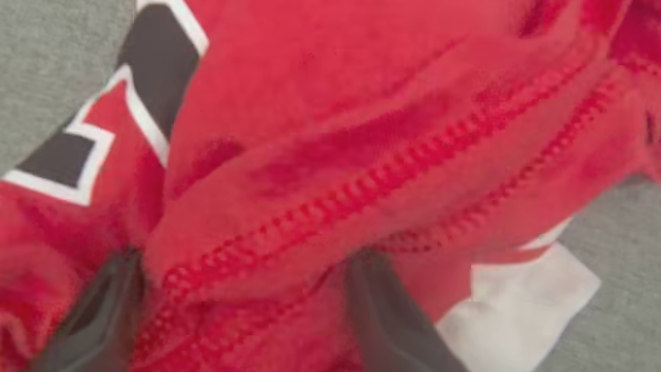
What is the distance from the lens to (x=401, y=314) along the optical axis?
84 mm

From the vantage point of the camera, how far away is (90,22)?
15.0 cm

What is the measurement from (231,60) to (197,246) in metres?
0.035

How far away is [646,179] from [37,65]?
178 mm

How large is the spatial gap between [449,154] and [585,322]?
79mm

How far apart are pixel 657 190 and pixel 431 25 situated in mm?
98

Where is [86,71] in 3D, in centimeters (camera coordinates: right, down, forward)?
(-7.1, -3.4, 14.5)

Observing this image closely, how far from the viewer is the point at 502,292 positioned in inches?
5.29

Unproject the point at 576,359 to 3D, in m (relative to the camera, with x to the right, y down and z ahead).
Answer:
(0.062, 0.045, 0.136)

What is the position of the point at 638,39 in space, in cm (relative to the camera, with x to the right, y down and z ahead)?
(7.1, -3.4, 13.1)

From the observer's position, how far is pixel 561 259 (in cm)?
14.0

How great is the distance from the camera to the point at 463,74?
3.63 inches

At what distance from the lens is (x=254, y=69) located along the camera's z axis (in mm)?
94

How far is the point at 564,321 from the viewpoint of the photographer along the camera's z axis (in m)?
0.137

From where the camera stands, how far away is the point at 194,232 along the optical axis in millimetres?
89

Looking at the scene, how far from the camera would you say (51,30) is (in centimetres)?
14.8

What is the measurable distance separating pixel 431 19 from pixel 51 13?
11.8 centimetres
